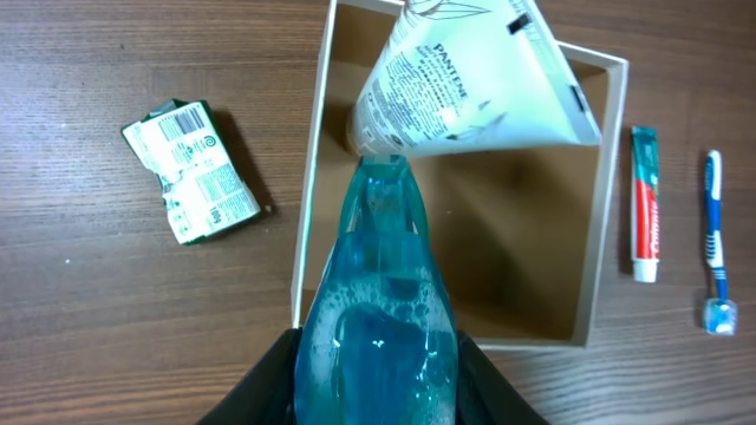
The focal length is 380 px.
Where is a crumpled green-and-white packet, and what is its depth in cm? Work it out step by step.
Position in the image: (193, 171)
Opposite edges: (159, 109), (221, 230)
Size in the image = √((221 − 159)² + (230 − 109)²) = 136 px
Physical size ≈ 9.0 cm
Distance from the camera = focal length × physical size / size in the image = 380 × 9.0 / 136 = 25.1 cm
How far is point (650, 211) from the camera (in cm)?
34.9
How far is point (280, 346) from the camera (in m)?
0.081
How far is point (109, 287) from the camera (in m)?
0.273
